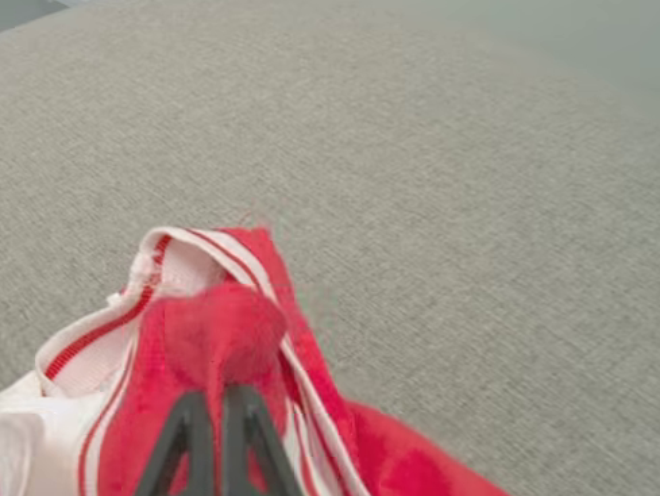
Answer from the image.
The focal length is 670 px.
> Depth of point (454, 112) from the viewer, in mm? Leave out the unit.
334
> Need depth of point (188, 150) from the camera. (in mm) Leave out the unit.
303
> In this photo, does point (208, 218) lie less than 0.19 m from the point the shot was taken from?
No.
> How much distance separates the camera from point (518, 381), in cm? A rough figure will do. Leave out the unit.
21
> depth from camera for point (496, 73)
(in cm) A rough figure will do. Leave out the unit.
37
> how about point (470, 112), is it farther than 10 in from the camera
Yes.
